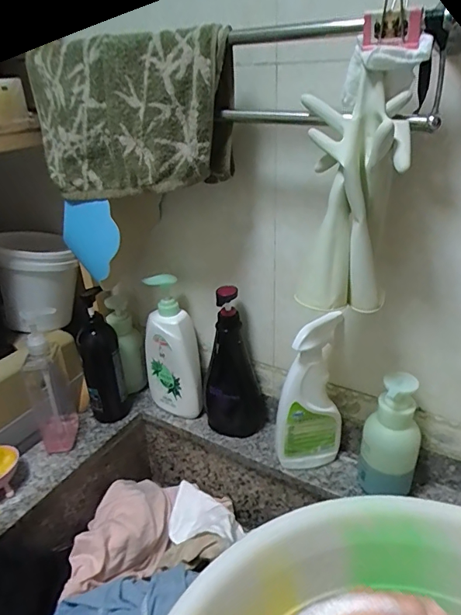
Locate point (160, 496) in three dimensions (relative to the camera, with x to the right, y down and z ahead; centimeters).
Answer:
(-12.5, 33.6, 78.9)

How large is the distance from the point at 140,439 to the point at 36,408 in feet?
0.679

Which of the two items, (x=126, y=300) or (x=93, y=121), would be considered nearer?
(x=93, y=121)

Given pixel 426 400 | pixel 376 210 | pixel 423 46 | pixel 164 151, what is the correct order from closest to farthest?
pixel 423 46 < pixel 376 210 < pixel 164 151 < pixel 426 400

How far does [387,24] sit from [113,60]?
32.9 centimetres

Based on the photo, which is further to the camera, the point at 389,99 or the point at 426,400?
the point at 426,400

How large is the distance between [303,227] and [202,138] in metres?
0.182

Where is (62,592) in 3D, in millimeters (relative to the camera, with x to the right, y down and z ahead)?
(-226, 383, 598)

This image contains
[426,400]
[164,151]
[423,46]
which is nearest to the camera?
[423,46]

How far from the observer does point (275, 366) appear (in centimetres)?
75.8

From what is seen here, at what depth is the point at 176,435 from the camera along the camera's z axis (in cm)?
83.3

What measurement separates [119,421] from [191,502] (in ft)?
0.639

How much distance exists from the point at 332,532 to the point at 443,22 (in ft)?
1.603

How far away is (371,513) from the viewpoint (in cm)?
45.2

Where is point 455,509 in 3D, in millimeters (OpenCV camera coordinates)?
(225, 202, 445)

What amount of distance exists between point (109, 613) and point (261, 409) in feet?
1.285

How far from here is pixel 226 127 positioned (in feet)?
1.789

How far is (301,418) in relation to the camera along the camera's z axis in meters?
0.664

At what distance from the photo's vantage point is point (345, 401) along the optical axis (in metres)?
0.706

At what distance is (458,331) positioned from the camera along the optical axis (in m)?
0.570

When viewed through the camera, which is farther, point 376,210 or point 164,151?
point 164,151

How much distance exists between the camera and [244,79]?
1.775 ft

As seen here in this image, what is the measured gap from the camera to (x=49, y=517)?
2.310 ft
